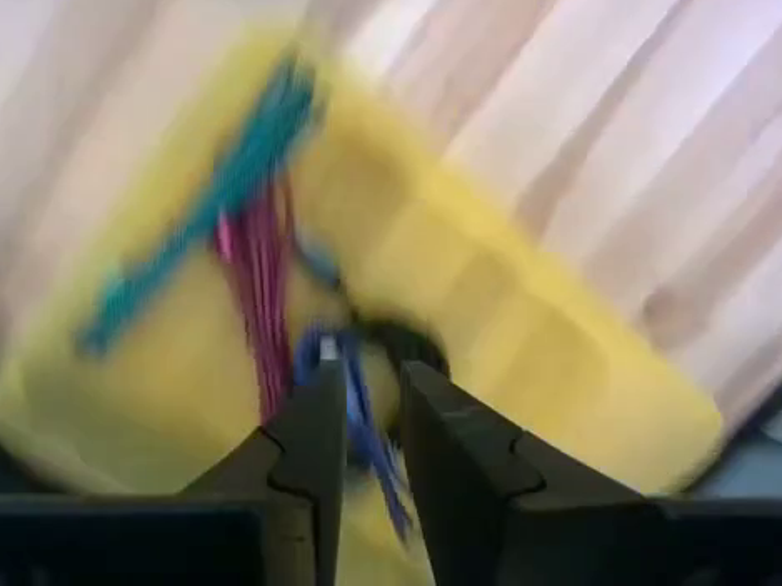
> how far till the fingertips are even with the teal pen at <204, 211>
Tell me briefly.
Around 14.5 cm forward.
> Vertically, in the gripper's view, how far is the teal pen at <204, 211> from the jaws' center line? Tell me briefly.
Target offset 0.6 cm up.
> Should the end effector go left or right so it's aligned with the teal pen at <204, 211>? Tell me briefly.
Should be left.
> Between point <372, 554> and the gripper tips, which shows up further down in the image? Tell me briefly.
In the image, point <372, 554> appears further down.
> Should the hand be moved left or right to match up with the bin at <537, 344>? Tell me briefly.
My answer: right.
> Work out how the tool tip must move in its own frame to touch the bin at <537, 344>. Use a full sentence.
Shift 10.2 cm to the right, 6.9 cm down and 16.3 cm forward.
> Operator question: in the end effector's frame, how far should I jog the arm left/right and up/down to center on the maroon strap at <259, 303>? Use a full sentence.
The gripper should go 4.2 cm to the left and 3.8 cm down.
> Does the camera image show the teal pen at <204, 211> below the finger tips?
No.
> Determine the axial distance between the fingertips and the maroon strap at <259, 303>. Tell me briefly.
The maroon strap at <259, 303>: 14.5 cm.
